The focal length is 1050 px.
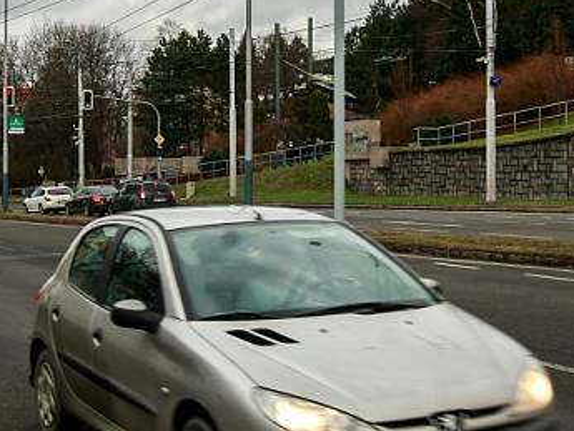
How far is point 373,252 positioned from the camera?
19.2ft

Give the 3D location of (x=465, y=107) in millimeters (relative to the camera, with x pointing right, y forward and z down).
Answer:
(9203, 54234, -5603)

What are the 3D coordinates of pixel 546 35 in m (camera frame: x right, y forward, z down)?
(16.07, 64.75, -11.13)

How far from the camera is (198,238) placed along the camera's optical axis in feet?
18.2

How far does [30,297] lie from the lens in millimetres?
14273

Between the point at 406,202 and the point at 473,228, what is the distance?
64.8 ft

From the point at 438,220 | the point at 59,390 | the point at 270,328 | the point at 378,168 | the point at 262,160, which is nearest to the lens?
the point at 270,328

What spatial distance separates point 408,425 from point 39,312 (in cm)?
342

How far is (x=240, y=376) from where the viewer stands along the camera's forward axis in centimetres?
435

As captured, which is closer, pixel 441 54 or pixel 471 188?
pixel 471 188

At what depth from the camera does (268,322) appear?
4.92 metres

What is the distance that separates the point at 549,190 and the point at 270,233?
38.0 meters

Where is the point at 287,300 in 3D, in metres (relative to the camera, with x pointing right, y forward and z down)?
(0.00, 5.17, 0.41)

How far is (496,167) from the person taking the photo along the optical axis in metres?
45.0

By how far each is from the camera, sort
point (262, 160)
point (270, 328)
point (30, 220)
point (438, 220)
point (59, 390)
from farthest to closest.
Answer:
point (262, 160), point (30, 220), point (438, 220), point (59, 390), point (270, 328)

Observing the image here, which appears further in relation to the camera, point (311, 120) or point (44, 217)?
point (311, 120)

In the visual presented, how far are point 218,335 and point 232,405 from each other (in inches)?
19.8

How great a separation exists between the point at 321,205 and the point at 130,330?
40295 millimetres

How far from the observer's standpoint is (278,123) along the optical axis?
74108mm

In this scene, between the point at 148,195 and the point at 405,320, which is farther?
the point at 148,195

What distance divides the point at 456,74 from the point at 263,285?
218 ft

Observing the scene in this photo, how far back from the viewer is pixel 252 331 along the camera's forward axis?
4.77 metres

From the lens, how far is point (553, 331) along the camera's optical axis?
33.0 feet
